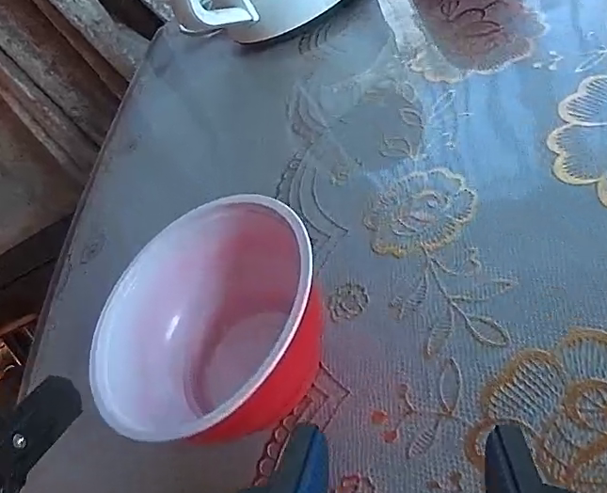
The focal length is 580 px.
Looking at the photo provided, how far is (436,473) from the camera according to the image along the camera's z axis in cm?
19.3

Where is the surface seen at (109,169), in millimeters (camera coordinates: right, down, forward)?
(-175, -69, 494)

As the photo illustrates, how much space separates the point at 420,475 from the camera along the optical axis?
0.196 meters

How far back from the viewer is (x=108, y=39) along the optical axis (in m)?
0.836

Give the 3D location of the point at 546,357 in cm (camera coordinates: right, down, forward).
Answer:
(9.0, 4.2, 19.9)

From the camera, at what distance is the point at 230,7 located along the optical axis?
43.8 centimetres

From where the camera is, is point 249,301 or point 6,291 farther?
point 6,291

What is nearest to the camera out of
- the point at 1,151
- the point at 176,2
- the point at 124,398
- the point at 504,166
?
the point at 124,398

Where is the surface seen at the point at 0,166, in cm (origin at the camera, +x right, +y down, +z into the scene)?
(-76.3, -20.3, 129.2)

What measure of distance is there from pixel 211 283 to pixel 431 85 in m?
0.178

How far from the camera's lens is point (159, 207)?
406 mm

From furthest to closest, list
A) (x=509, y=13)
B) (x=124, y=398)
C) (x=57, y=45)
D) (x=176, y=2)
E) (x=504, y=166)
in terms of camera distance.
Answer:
(x=57, y=45) > (x=176, y=2) > (x=509, y=13) > (x=504, y=166) > (x=124, y=398)

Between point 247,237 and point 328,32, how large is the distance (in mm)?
256

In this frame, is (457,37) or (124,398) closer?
(124,398)

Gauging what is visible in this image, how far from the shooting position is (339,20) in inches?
17.94

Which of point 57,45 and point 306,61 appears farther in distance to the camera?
point 57,45

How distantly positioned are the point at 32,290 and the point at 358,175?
114.4 cm

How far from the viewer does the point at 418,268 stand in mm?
256

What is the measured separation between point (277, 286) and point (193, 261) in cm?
4.3

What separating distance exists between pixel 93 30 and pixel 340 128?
2.115 feet

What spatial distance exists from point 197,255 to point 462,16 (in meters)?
0.250

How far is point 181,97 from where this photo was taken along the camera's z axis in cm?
51.0

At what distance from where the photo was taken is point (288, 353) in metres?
0.196
